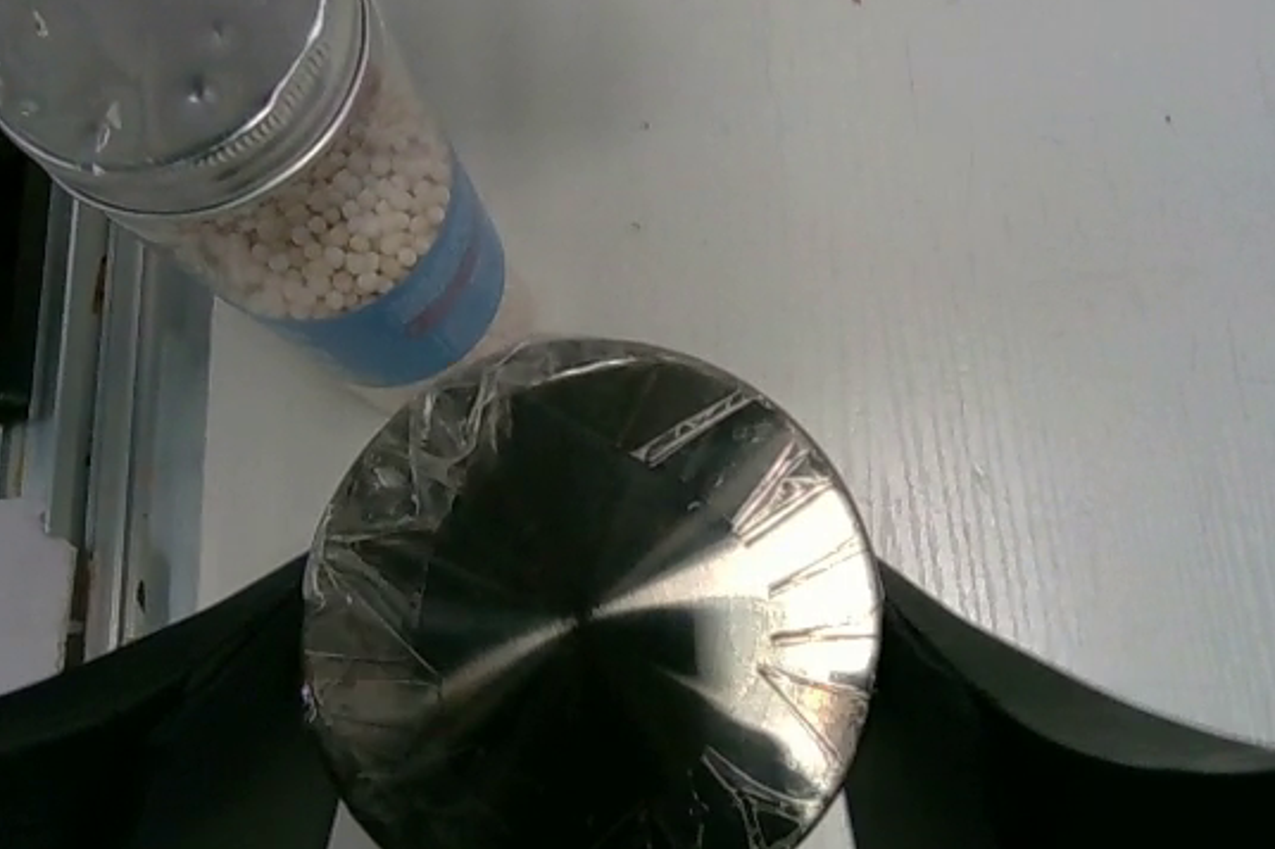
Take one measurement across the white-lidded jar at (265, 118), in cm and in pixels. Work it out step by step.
True size: about 5.5 cm
Opposite edges: (99, 206), (396, 50)
Size in pixels = sqrt((396 - 99)^2 + (206 - 50)^2) = 335 px
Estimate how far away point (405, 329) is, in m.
0.205
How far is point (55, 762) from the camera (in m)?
0.065
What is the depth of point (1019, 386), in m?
0.262
